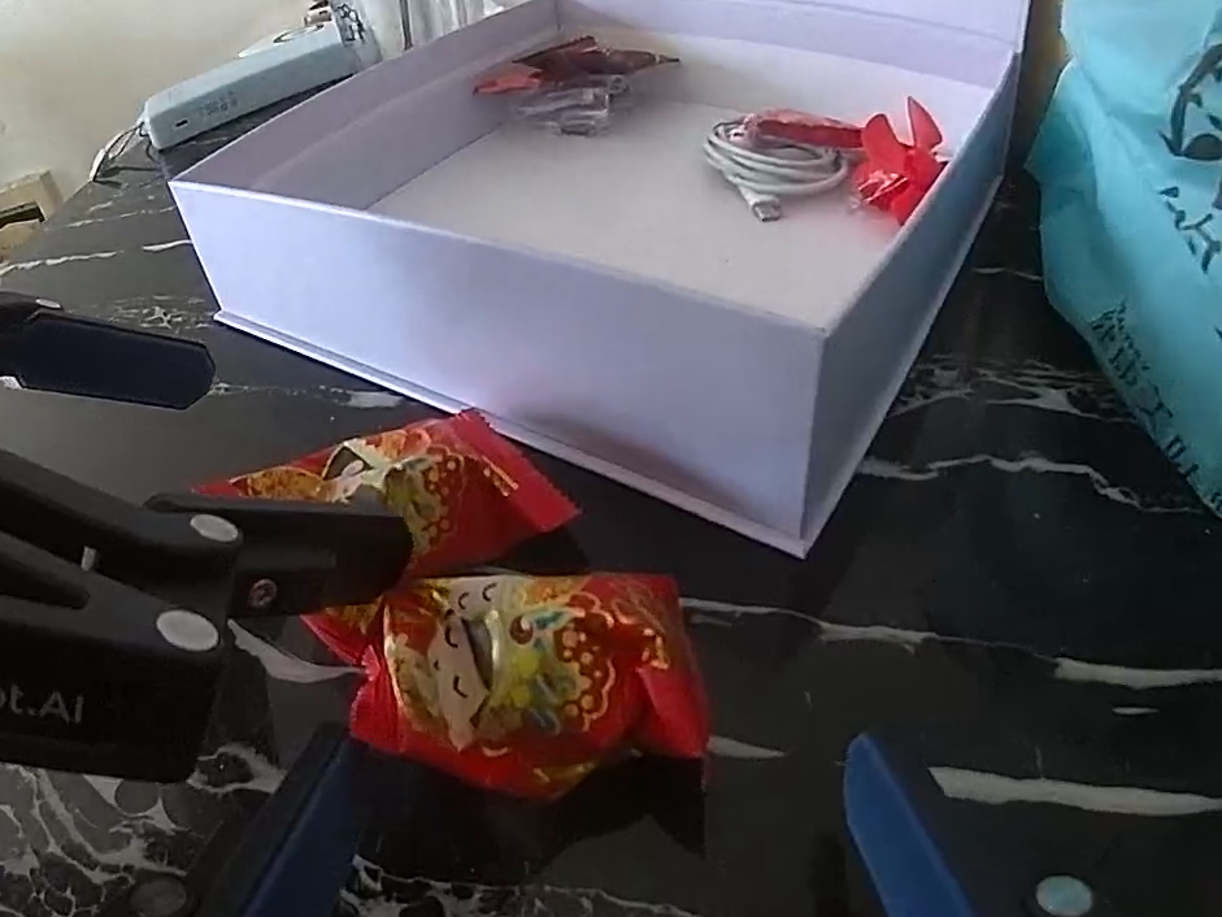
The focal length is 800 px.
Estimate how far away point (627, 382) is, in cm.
16.7
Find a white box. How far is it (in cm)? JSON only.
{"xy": [594, 291], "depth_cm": 15.2}
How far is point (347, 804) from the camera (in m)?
0.10
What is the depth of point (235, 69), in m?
0.43
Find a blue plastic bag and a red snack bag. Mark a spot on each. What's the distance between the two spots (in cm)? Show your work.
Blue plastic bag: pixel (1207, 291), depth ≈ 12.9 cm
Red snack bag: pixel (507, 685), depth ≈ 12.6 cm
Difference across the image ≈ 16.2 cm
Depth difference = 12.9 − 12.6 = 0.3 cm
Total distance = √(difference across the image² + depth difference²) = √(16.2² + 0.3²) = 16.2 cm
